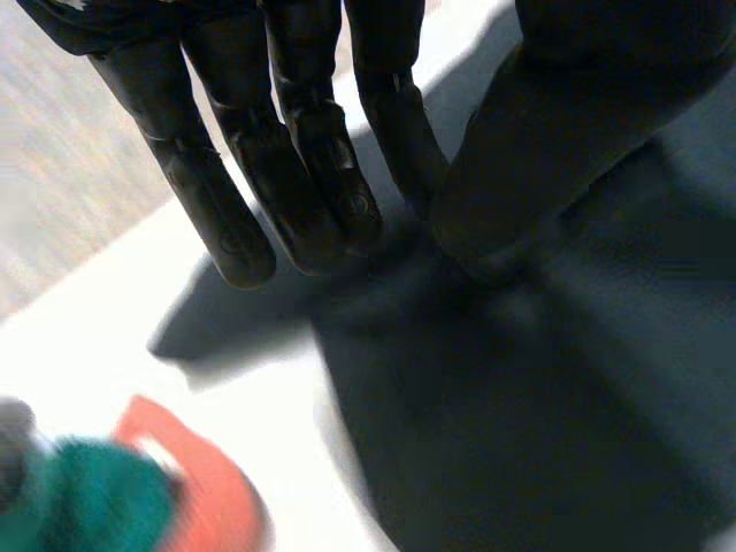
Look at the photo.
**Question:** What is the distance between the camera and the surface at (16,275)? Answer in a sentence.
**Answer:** That's 63.5 cm.

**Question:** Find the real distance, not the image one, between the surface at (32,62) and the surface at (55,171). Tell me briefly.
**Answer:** Best guess: 13.5 cm.

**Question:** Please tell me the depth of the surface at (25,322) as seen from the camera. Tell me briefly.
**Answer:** Maybe 59.7 cm.

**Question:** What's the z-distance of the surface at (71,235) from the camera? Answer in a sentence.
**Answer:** Its depth is about 64.7 cm.

